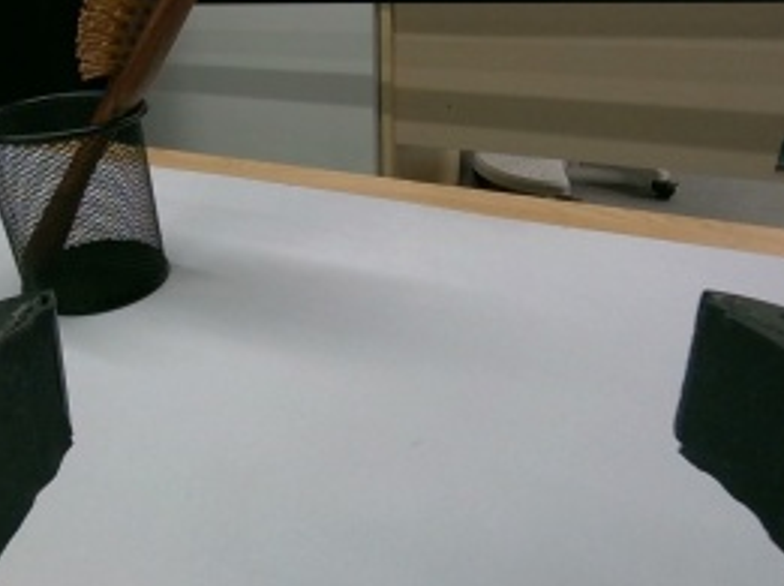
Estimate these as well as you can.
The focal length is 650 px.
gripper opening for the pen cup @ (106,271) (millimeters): 75
